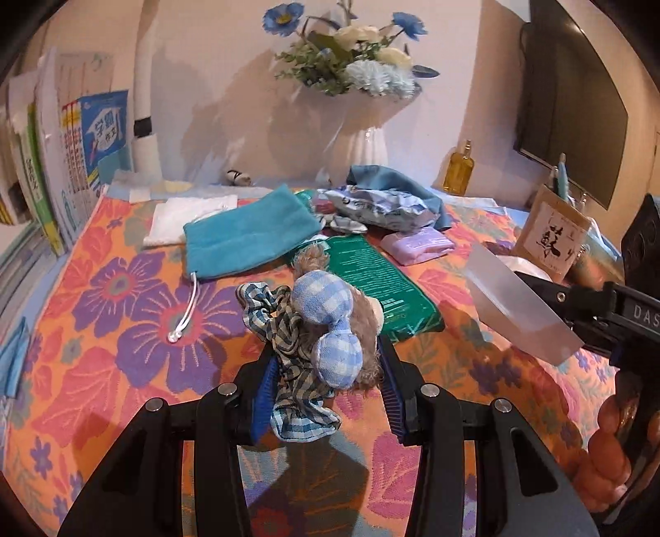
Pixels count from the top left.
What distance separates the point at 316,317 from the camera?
~9.3 cm
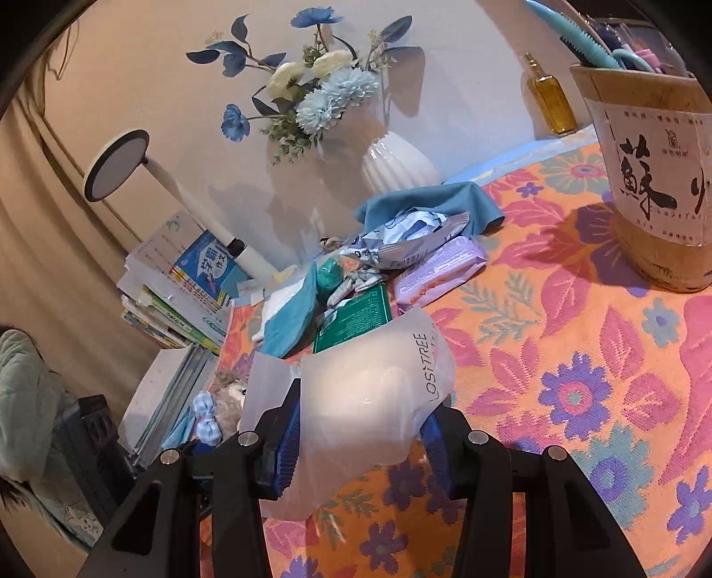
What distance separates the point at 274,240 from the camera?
~55.6 cm
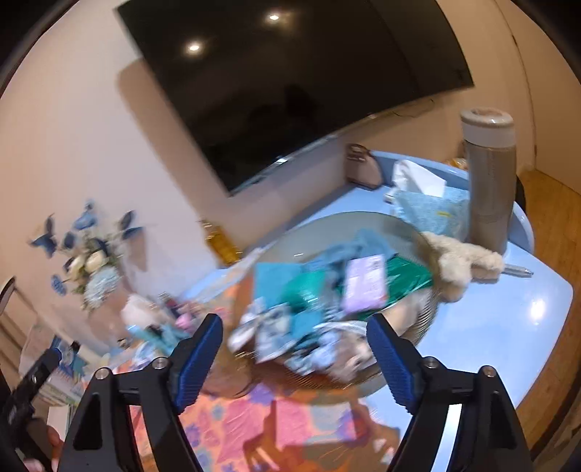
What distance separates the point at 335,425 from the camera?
~18.9 cm
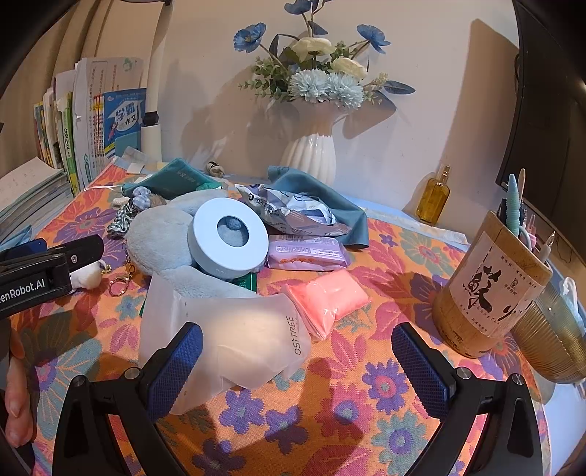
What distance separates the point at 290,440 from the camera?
~10.3 cm
